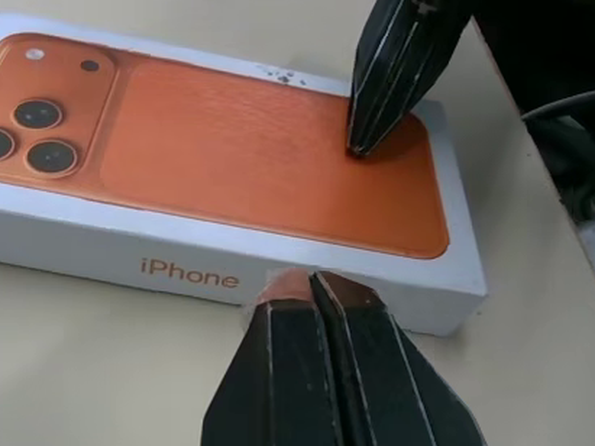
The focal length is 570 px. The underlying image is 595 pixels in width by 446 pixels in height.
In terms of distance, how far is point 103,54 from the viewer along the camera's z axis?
20.0cm

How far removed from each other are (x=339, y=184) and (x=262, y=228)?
0.035 metres

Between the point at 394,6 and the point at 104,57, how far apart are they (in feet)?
0.334

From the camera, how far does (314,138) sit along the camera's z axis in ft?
0.661

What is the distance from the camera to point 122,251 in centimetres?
16.1

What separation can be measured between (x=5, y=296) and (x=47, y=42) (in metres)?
0.091

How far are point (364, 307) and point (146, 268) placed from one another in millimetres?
106

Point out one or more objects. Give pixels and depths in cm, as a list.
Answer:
- white box [77,238]: 15.7 cm

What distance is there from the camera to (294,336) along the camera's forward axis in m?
0.072

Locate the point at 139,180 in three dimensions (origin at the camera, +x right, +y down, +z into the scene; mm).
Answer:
(-47, -13, 168)

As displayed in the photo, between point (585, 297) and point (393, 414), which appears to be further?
point (585, 297)

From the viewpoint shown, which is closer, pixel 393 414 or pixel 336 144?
pixel 393 414

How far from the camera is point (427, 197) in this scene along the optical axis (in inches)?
7.78

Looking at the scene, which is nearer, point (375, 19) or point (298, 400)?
point (298, 400)

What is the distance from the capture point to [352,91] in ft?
0.669

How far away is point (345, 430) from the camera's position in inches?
2.44

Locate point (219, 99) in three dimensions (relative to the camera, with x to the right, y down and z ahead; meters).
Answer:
(-0.028, -0.043, 0.201)

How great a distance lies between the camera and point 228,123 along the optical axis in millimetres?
195
